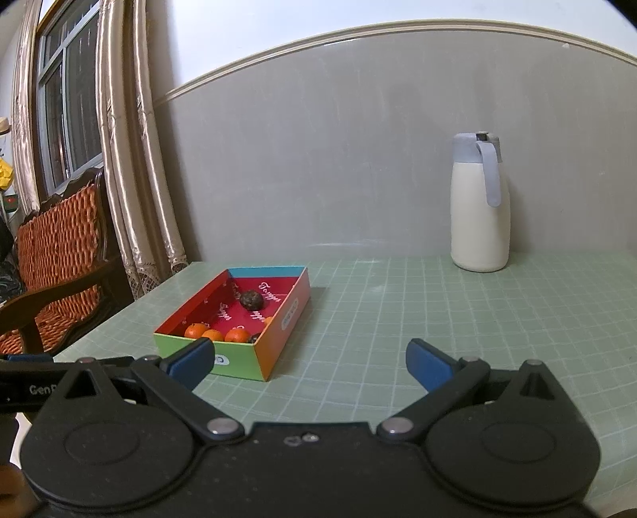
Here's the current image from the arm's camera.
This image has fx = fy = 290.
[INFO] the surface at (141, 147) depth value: 742 mm.
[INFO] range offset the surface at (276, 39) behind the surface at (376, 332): 180 mm.
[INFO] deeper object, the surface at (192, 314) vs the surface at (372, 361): The surface at (192, 314).
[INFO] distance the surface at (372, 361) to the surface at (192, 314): 293 mm.
